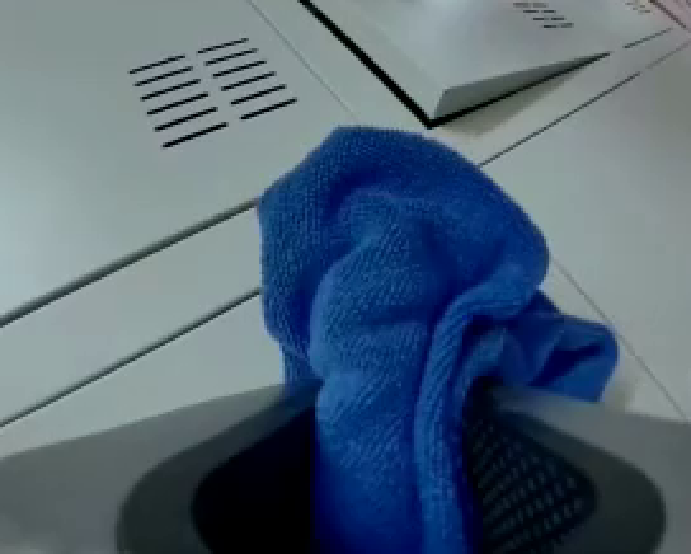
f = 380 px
Give the depth of the spot at x=354, y=158 relative to the camera. Report lengths in inches. Digits only.
3.7

From this vantage point, how far off is the spot at x=362, y=100? Report lengths in inches. Digits only.
6.8

From the camera's point of view, how much farther is the spot at x=689, y=102 than the spot at x=334, y=379? Report lengths in inches. Digits only.
6.5

Is the spot at x=400, y=240 in excess of 1.7 inches from the lens?
Yes

Report the depth value at the spot at x=328, y=186. Report lengths in inches. Digits only.
3.7

How much distance separates the camera from the spot at x=349, y=415? Report lengths in inches. Digits only.
3.5

